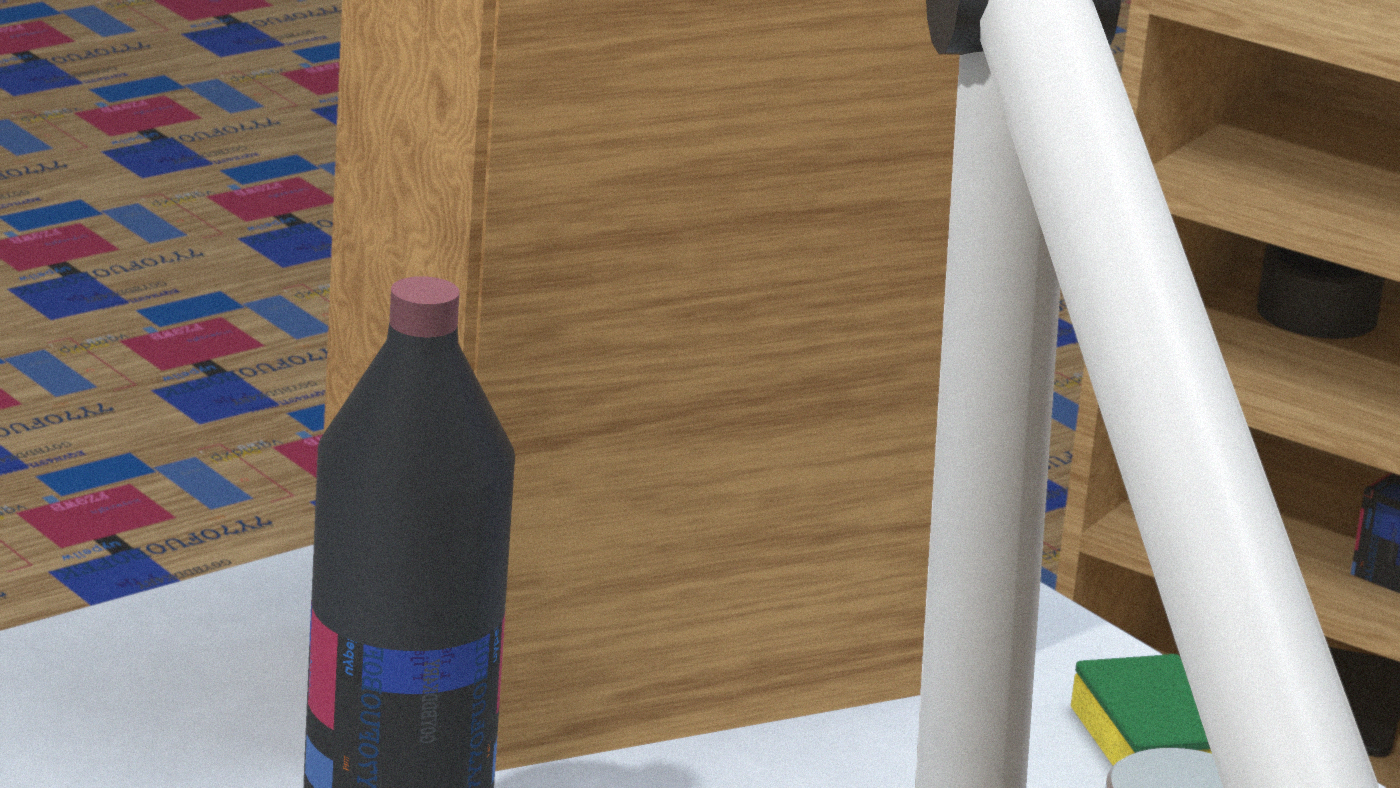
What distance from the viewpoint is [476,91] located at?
1.880m

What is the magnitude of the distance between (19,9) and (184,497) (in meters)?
1.342

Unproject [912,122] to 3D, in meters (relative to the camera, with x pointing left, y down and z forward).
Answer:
(-0.103, -0.132, 1.990)

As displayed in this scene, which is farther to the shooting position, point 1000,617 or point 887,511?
point 887,511

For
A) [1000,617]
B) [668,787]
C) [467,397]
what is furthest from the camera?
[668,787]

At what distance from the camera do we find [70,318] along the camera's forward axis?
422.8 centimetres

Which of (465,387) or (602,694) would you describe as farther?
(602,694)

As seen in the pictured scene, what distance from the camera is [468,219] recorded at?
1.907 meters

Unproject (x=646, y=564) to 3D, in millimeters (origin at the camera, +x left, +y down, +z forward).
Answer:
(26, 84, 2029)

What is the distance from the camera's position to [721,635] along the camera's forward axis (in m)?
2.069

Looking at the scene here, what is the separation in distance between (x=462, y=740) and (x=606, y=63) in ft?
1.046

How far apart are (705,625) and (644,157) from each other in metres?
0.265

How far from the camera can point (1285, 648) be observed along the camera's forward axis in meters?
1.248

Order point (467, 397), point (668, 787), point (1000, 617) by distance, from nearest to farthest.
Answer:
point (1000, 617), point (467, 397), point (668, 787)

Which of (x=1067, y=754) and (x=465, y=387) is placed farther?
(x=1067, y=754)

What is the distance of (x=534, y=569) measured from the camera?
6.560ft

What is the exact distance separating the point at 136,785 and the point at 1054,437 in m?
2.245

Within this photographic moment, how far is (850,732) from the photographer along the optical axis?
210.3 centimetres

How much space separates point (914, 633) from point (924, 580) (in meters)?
0.031

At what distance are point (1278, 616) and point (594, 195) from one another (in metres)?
0.722

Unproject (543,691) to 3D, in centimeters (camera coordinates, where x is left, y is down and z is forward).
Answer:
(7.8, 14.7, 203.3)

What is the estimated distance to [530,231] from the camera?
1918 millimetres

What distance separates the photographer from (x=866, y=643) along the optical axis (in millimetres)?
2114
